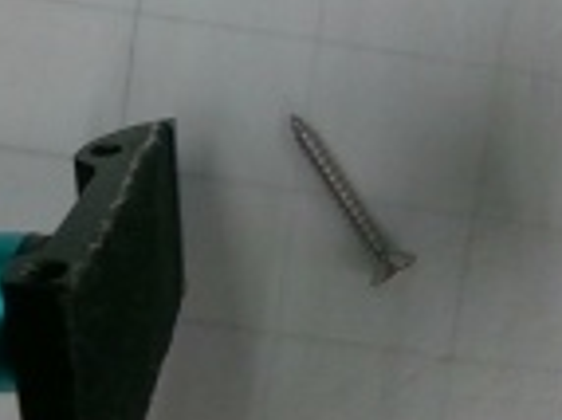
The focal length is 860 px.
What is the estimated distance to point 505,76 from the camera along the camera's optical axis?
11.2 cm

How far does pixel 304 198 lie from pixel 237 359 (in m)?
0.024

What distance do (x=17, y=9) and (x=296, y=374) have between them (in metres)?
0.061

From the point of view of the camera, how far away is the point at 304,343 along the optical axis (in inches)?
4.62

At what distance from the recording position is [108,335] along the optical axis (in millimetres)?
71

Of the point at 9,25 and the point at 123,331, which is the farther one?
the point at 9,25

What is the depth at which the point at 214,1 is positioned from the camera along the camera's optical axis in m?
0.111

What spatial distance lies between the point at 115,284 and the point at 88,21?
51mm

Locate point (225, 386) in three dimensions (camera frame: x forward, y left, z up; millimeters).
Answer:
(118, 7, -24)

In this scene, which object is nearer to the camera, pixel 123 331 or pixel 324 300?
pixel 123 331

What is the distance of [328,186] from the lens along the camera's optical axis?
0.114 meters

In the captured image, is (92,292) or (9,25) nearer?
(92,292)

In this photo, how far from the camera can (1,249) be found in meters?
0.073

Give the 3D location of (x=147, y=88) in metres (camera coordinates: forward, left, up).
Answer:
(0.113, 0.018, 0.016)

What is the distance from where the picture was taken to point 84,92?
113mm

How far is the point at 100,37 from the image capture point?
112mm

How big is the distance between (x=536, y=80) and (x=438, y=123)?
0.014m

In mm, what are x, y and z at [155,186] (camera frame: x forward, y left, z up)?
(89, 13, 3)

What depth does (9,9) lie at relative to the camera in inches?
4.41

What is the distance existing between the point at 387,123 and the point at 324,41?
0.014m

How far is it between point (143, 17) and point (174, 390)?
0.165 feet
